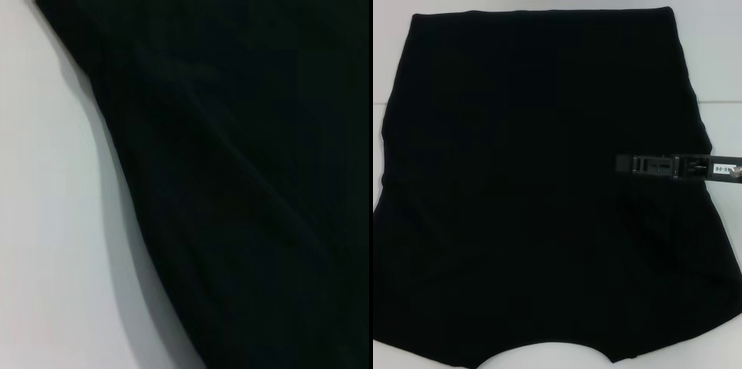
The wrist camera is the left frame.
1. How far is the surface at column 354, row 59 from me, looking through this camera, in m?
It's roughly 0.48 meters from the lens.
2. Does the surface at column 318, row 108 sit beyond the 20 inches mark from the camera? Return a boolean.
False
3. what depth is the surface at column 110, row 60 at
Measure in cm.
30 centimeters or so.
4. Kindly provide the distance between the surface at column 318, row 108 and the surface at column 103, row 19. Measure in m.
That's roughly 0.19 meters.
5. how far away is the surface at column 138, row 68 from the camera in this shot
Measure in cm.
It's 30 centimeters away.
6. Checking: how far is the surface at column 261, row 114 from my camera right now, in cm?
It's roughly 36 centimeters from the lens.
